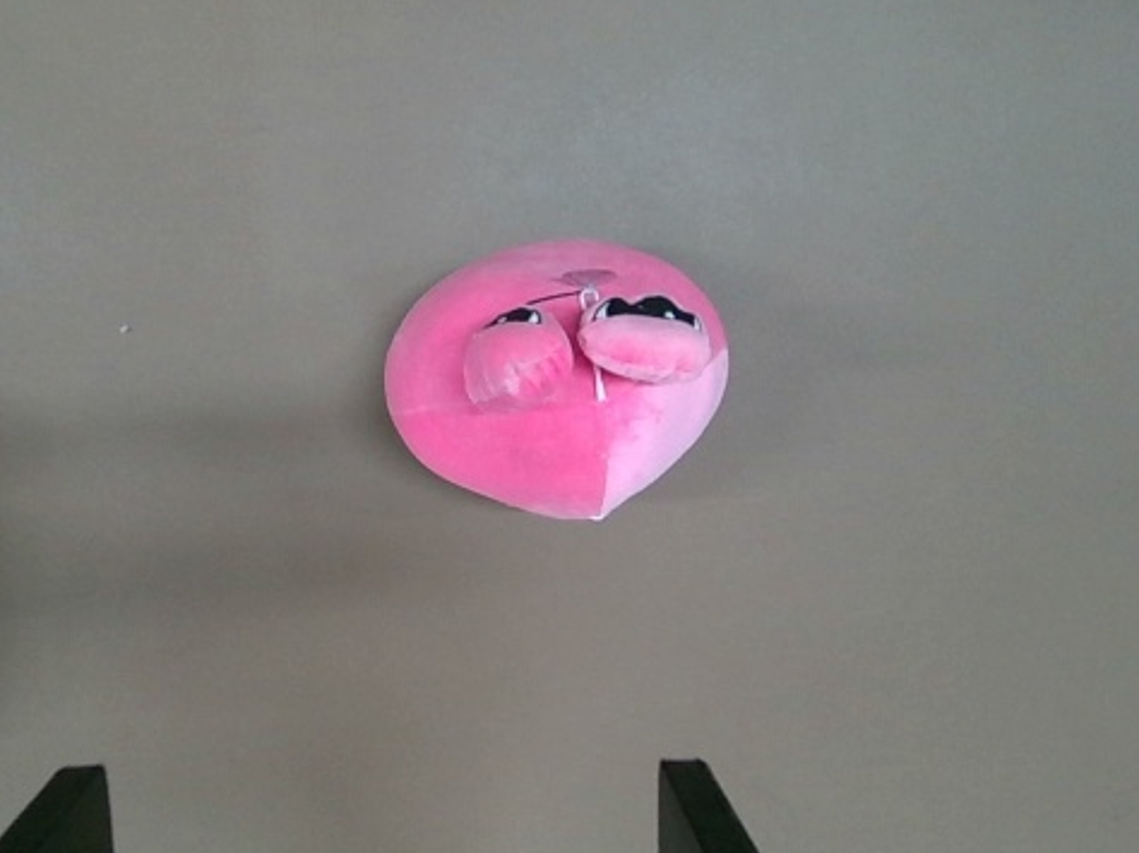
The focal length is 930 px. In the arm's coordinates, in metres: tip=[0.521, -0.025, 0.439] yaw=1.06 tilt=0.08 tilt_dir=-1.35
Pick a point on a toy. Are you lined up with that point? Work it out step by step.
Toy: pixel (563, 385)
Spot straight below the gripper: (458, 447)
Offset right in the picture ~ 0.050 m
Offset up in the picture ~ 0.037 m
Picture right, in the arm's axes = (cos(yaw), sin(yaw)) = (cos(1.06), sin(1.06)) = (0.489, 0.872)
Picture up, in the arm's axes = (-sin(yaw), cos(yaw)) = (-0.872, 0.489)
Move = offset right * picture right + offset up * picture up = 0.050 * (0.489, 0.872) + 0.037 * (-0.872, 0.489) = (-0.008, 0.062) m
New position = tip + move = (0.521, -0.025) + (-0.008, 0.062) = (0.513, 0.037) m
Length of the move = sqrt((-0.008)**2 + 0.062**2) = 0.063 m
Lined up (within 0.02 m)? 0.063 >= 0.02, so no
